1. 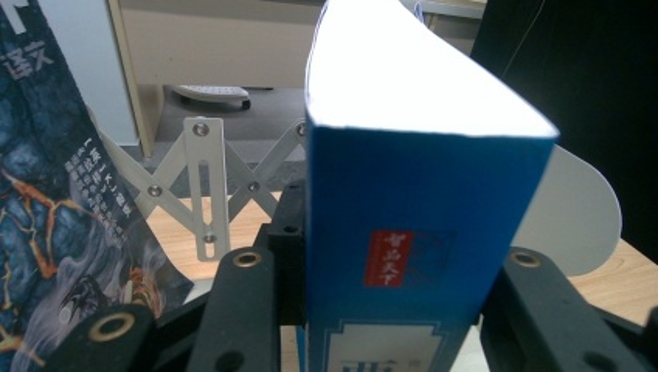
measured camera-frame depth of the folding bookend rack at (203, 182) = 25 centimeters
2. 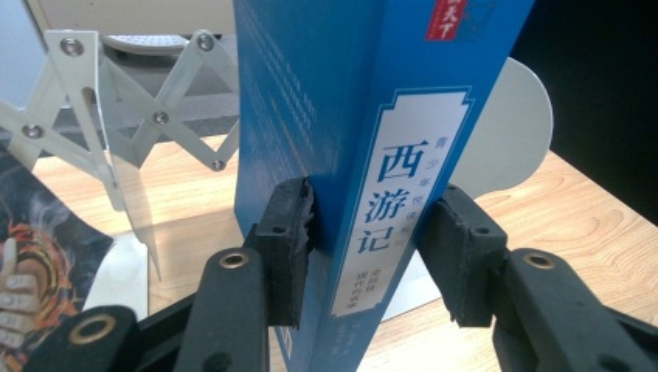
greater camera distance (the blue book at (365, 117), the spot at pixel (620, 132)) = The spot at pixel (620, 132)
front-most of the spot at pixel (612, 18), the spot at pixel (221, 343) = The spot at pixel (221, 343)
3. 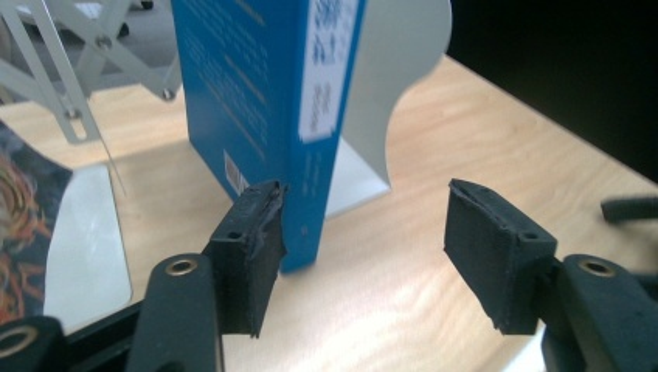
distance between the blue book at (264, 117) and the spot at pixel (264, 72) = 2 centimeters
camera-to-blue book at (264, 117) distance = 17 centimeters
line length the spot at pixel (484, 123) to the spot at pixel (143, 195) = 39 centimeters
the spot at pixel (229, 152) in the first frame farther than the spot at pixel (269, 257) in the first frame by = 16 centimeters
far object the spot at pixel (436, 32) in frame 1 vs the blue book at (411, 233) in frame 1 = The spot at pixel (436, 32) in frame 1
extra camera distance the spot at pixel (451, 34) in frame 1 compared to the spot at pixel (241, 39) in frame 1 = 20 centimeters
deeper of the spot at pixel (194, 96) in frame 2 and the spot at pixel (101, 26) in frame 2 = The spot at pixel (194, 96) in frame 2
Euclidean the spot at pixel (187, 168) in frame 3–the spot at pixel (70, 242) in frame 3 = 10 centimeters
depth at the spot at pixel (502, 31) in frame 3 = 104 centimeters
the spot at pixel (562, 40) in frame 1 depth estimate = 116 centimeters
